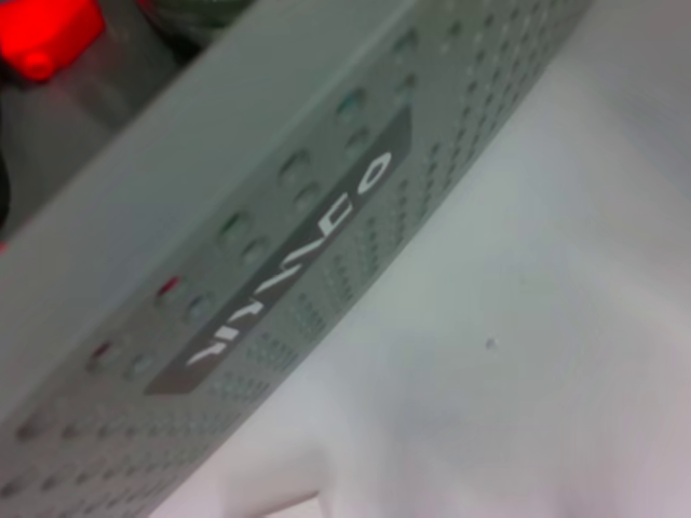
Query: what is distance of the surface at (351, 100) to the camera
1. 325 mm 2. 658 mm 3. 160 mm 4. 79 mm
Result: 4
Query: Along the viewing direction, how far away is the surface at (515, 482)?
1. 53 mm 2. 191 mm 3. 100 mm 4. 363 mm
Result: 2
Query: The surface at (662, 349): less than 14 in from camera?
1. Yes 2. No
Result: 1
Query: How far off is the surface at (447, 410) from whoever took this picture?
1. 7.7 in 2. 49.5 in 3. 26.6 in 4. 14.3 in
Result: 1
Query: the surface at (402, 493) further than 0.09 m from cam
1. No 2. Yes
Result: 2
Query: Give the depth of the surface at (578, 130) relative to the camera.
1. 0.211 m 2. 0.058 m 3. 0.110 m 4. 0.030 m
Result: 1
